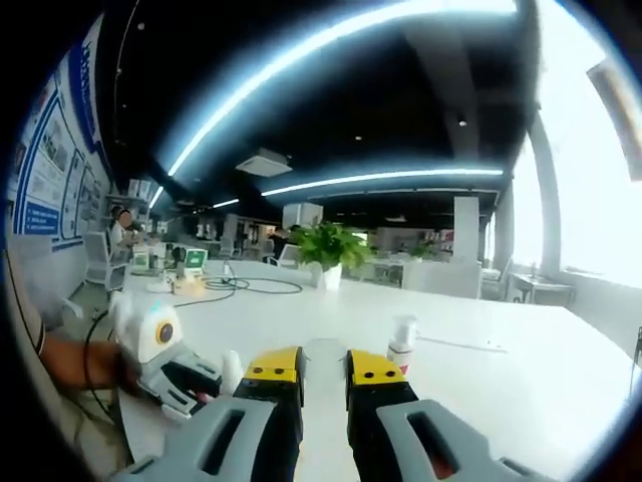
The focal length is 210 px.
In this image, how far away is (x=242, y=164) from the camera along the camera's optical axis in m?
3.713

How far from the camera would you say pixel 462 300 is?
83.6cm

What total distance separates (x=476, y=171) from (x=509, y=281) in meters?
2.192

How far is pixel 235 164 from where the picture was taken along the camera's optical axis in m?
3.766

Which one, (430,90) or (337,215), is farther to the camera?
(337,215)

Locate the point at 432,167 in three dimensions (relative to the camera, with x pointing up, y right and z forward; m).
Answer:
(1.431, 1.831, 3.292)

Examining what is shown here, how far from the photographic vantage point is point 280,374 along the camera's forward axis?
0.073m

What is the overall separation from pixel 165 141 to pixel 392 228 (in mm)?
5254

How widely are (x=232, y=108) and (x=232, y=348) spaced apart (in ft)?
9.047

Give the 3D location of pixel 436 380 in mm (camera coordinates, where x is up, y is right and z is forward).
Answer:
(-219, 176, 269)

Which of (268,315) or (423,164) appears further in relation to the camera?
(423,164)

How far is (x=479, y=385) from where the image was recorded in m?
0.226

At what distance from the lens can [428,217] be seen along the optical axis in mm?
4854

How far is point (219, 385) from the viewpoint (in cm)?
16.9

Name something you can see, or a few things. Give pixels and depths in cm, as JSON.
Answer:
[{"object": "potted plant", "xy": [326, 246], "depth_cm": 89.7}]

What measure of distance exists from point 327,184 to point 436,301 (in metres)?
4.184

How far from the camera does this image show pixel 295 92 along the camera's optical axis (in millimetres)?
1998

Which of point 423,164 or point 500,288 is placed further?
point 423,164
